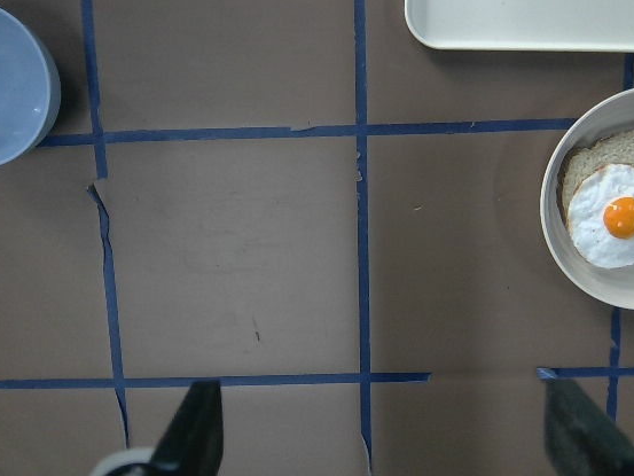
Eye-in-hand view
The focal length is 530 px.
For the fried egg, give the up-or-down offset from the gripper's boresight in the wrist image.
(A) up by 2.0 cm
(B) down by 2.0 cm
A
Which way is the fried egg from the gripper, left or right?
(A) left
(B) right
B
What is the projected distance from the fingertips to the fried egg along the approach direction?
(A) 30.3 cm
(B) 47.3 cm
A
